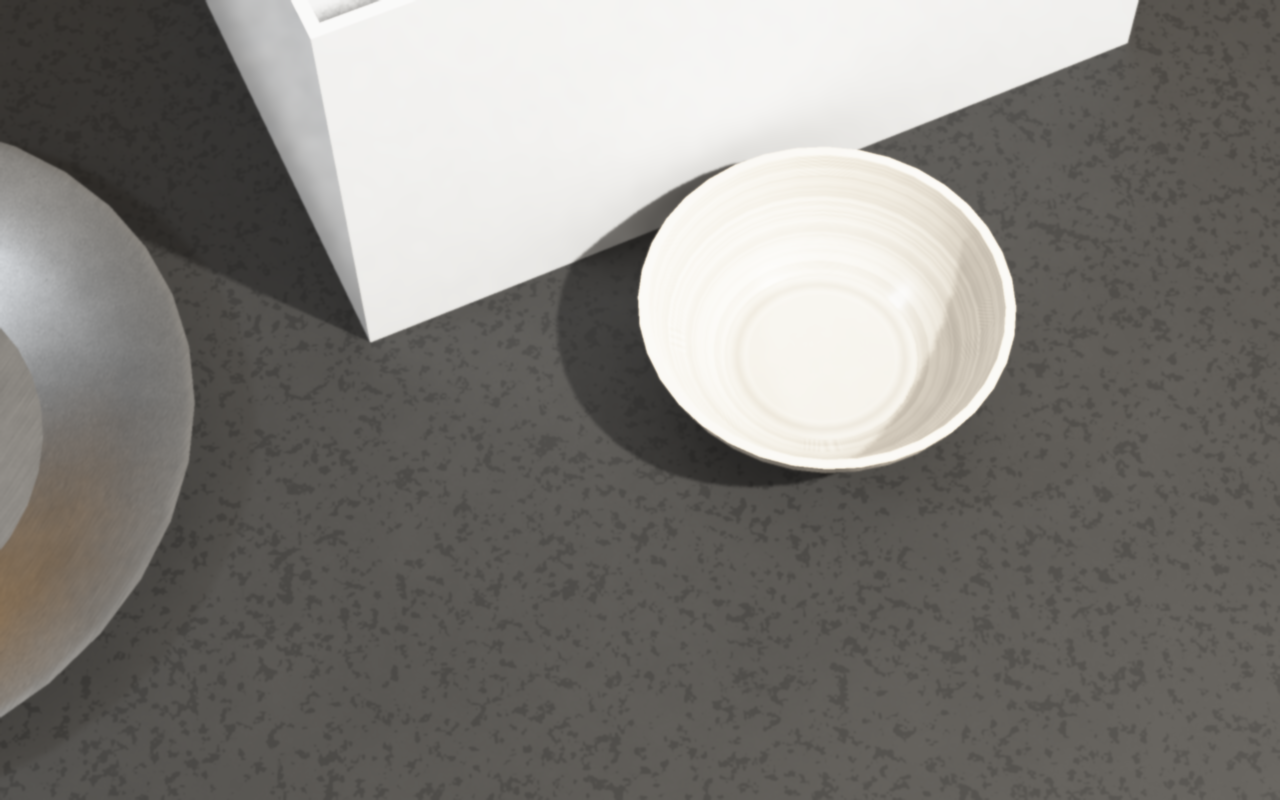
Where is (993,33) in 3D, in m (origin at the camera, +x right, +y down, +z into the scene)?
(0.123, -0.128, 0.891)

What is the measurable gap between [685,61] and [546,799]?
0.239m

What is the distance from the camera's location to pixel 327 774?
0.800 meters

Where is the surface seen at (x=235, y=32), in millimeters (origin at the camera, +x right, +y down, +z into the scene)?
(-143, -130, 899)

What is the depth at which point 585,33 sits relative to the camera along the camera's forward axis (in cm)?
78.5

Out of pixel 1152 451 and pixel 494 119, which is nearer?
pixel 494 119

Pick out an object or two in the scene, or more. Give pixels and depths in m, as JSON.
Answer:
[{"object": "bowl", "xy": [826, 309], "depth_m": 0.877}]

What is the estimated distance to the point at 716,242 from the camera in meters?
0.871

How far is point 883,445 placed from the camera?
84.0 cm

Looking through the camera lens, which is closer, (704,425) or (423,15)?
(423,15)

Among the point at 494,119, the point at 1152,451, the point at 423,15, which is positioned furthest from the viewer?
the point at 1152,451

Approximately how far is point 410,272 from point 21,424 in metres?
0.141

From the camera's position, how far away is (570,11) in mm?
772

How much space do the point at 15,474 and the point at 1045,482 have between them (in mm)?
343

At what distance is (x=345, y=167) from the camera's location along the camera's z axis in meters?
0.787

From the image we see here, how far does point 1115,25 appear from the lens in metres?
0.923

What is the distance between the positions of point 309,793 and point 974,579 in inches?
8.84

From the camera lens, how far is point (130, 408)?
33.42 inches
